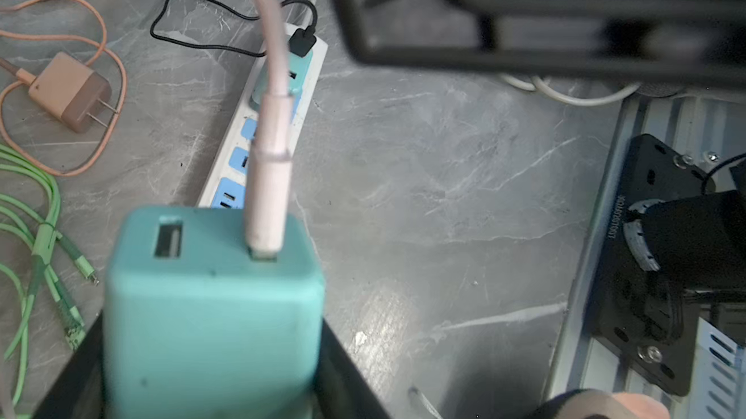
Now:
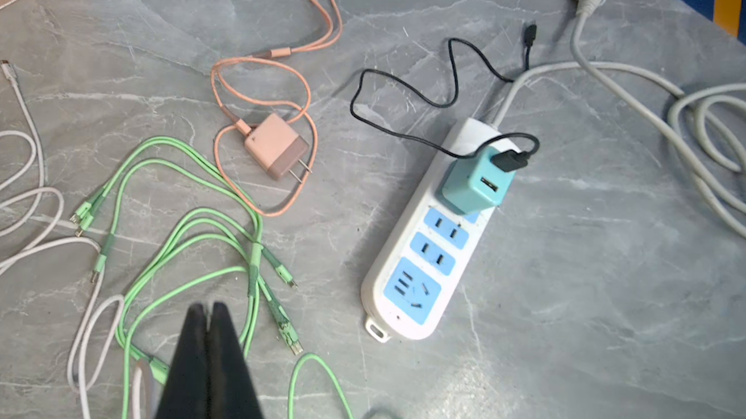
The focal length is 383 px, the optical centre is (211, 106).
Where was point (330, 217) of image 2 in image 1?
[149, 159]
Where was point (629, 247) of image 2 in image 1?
[431, 117]
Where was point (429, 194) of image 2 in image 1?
[243, 105]
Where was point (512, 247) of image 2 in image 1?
[336, 142]
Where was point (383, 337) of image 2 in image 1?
hidden
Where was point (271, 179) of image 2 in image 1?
[73, 132]
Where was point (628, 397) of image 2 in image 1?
[447, 252]
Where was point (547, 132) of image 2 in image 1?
hidden
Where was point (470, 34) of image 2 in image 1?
out of view
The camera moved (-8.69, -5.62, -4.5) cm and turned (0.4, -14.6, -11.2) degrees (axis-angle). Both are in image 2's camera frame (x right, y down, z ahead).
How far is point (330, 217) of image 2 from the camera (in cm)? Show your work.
Match in image 1: (149, 159)
Lens distortion: small
Corrected for the turn = (149, 159) rotated by (-0.4, 14.6, 11.2) degrees = (237, 158)
Shift in x = 237 - 330 = -93 px
Pixels from centre = 237 - 211 = 26 px
Depth = (focal length × move right - pixels from centre × move ahead) / shift = (383 × (-8.69) - 26 × (-4.5)) / (-93) = (-3328.27 - (-117)) / (-93) = -3211.27 / (-93) = 34.5 cm
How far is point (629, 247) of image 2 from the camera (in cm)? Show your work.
Match in image 1: (431, 117)
Lens distortion: small, but non-square pixels can throw off triangulation
Estimated depth ≈ 33.1 cm
